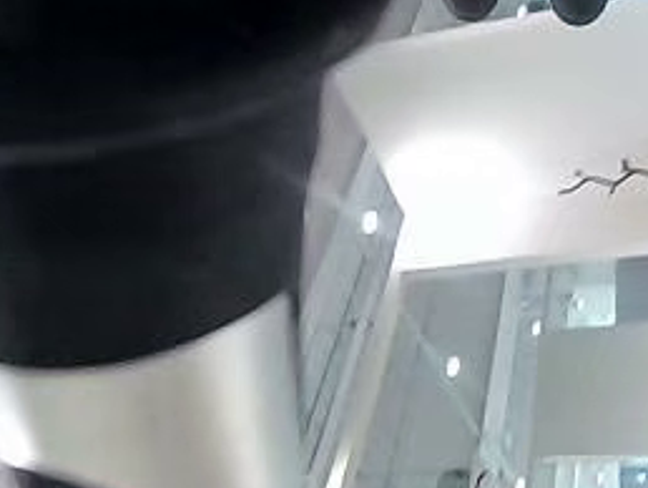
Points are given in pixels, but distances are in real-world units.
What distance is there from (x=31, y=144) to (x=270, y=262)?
0.074 ft

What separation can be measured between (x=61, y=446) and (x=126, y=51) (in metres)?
0.035

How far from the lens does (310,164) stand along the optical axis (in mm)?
76

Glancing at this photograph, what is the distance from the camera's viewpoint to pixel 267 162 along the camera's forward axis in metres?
0.066

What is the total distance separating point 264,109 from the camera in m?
0.063

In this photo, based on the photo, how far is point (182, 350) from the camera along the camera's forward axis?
0.071 m

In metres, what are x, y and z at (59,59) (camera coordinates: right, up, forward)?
(-0.018, 0.013, 0.056)

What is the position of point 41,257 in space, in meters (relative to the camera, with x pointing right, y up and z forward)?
(-0.021, -0.001, 0.064)

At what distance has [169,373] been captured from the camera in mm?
71

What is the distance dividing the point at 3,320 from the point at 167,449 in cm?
1.8

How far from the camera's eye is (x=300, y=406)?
0.094m

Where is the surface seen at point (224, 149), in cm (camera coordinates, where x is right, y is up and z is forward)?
(-0.8, 0.8, 6.3)

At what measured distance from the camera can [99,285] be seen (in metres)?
0.066

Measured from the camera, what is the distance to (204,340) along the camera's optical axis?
0.071 m

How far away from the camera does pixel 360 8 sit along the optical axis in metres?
0.063
